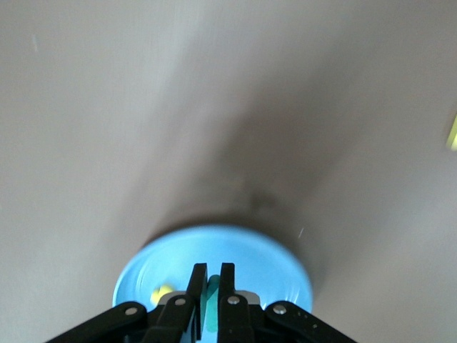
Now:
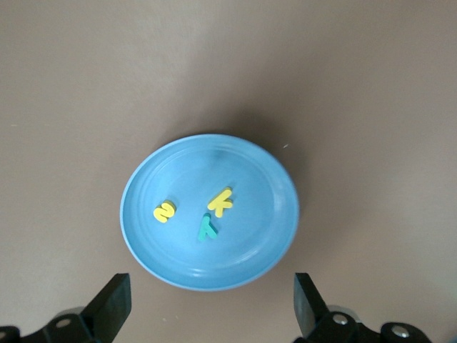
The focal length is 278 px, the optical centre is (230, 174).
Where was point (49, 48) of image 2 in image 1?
[36, 130]
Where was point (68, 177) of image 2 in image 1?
[59, 257]
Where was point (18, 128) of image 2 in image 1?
[4, 208]
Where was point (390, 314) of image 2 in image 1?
out of view
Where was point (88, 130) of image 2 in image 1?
[80, 212]
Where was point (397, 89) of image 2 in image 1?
[436, 177]
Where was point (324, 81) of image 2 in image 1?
[349, 167]
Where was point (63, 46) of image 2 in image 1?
[51, 128]
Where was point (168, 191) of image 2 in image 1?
[167, 277]
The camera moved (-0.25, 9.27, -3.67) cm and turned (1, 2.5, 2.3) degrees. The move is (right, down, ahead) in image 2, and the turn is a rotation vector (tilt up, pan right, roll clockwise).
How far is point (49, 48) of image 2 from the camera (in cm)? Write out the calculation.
Match in image 1: (36, 130)
Lens distortion: small
Corrected for the turn = (36, 130) rotated by (-1, -2.5, -2.3) degrees = (16, 142)
Parallax in y = 142 - 48 = 94 px
Pixels from centre = 142 - 174 = -32 px
Depth = (focal length * move down - pixels from centre * move ahead) / parallax = (278 * 9.27 - (-32) * (-3.67)) / 94 = (2577.06 - 117.44) / 94 = 2459.62 / 94 = 26.2 cm
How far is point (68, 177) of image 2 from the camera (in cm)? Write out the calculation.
Match in image 1: (59, 257)
Lens distortion: small
Corrected for the turn = (59, 257) rotated by (-1, -2.5, -2.3) degrees = (44, 272)
Parallax in y = 272 - 177 = 95 px
Pixels from centre = 272 - 174 = 98 px
Depth = (focal length * move down - pixels from centre * move ahead) / parallax = (278 * 9.27 - 98 * (-3.67)) / 95 = (2577.06 - (-359.66)) / 95 = 2936.72 / 95 = 30.9 cm
